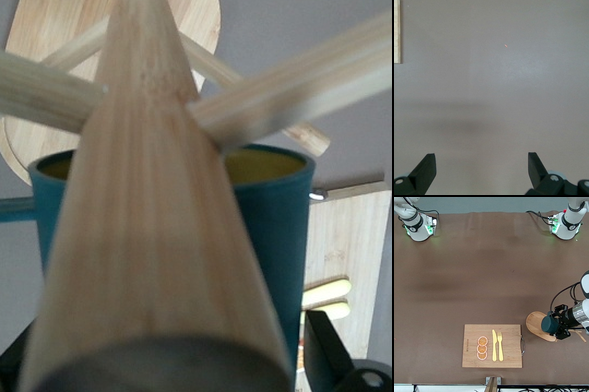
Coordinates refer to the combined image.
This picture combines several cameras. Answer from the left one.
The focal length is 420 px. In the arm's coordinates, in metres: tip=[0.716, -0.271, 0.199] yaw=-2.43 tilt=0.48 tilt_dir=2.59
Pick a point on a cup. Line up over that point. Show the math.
Cup: pixel (280, 226)
Where the gripper would land: (155, 124)
Gap right in the image ≈ 0.026 m
Gap up in the image ≈ 0.070 m (measured parallel to the ground, though from here the point appears below the landing spot)
Image right, in the arm's axes = (cos(yaw), sin(yaw)) = (cos(-2.43), sin(-2.43)) = (-0.757, -0.653)
Image up, in the arm's axes = (-sin(yaw), cos(yaw)) = (0.653, -0.757)
Move = gap right × image right + gap up × image up = 0.026 × (-0.757, -0.653) + 0.070 × (0.653, -0.757) = (0.026, -0.070) m
New position = tip + move = (0.716, -0.271) + (0.026, -0.070) = (0.742, -0.341) m
Distance to move = √(0.026² + (-0.070)²) = 0.075 m
Lined up before moving (within 0.02 m)? 0.075 ≥ 0.02, so no
